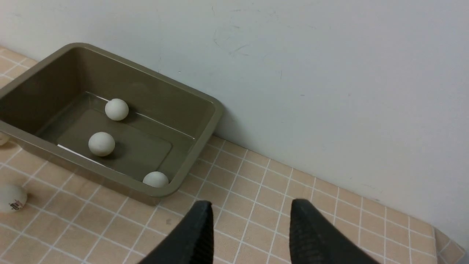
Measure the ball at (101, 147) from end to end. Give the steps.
True size ≈ 4.0 cm
Opposite edges: (101, 132), (101, 156)
Size in pixels = 156 − 132 = 24 px
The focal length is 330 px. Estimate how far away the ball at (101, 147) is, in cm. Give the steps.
Depth = focal length × true size / size in pixels = 330 × 4.0 / 24 = 55.0 cm
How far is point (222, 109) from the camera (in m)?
0.590
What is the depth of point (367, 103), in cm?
52.1
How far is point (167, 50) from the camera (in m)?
0.567
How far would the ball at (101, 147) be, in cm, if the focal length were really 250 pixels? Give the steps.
Depth = focal length × true size / size in pixels = 250 × 4.0 / 24 = 41.7 cm
